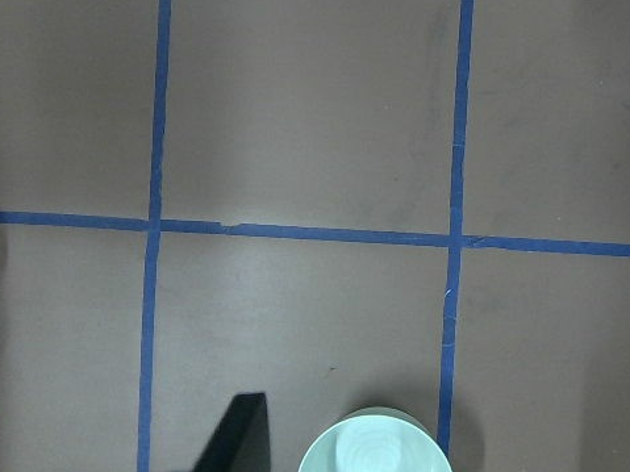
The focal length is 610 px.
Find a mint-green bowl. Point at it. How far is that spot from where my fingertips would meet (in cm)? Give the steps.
Where the fingertips would meet: at (450, 404), depth ≈ 16.0 cm
Mint-green bowl: at (375, 460), depth ≈ 48.1 cm
Ahead = object depth - fingertip depth = 48.1 - 16.0 = 32.1 cm
Right of the fingertips ≈ -3.5 cm
Down from the fingertips ≈ 16.0 cm
Distance = √(ahead² + right² + down²) = √(32.1² + (-3.5)² + 16.0²) = 36.0 cm
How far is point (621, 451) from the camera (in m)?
0.477
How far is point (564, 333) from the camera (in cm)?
47.6
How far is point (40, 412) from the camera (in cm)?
49.4
